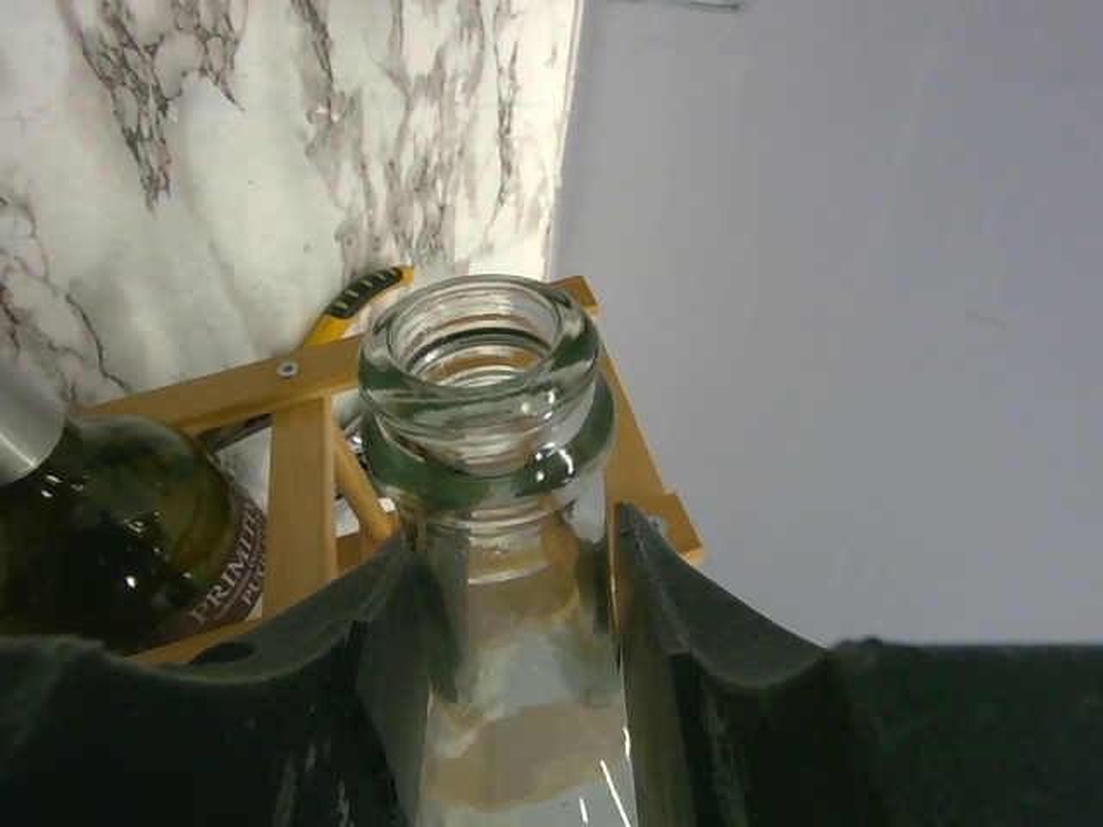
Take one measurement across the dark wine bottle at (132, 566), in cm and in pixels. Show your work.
Actual span ≈ 6.7 cm
Endpoints: (132, 417), (132, 652)
Span in the image = 652 − 417 = 235 px
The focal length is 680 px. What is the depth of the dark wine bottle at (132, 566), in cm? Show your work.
Depth = focal length × actual span ÷ span in the image = 680 × 6.7 ÷ 235 = 19.4 cm
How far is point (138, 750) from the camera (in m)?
0.041
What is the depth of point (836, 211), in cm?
46.6
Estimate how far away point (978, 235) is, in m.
0.429
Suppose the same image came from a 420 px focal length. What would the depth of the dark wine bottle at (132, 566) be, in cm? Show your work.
Depth = focal length × actual span ÷ span in the image = 420 × 6.7 ÷ 235 = 12.0 cm
